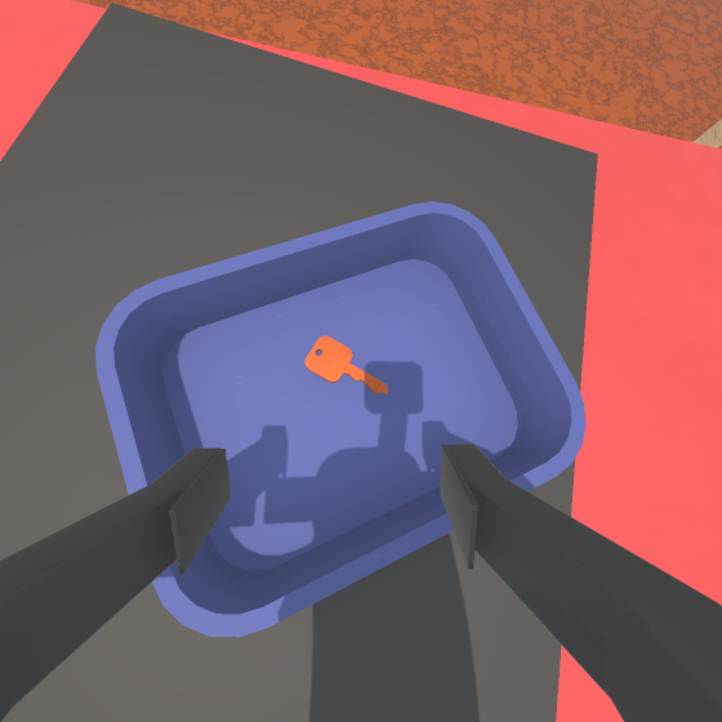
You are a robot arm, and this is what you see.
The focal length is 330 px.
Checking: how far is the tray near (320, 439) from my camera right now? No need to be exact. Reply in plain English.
Maybe 18 cm.
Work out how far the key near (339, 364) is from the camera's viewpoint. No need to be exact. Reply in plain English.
19 cm or so.
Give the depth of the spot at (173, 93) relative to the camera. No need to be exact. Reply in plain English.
Close to 23 cm.
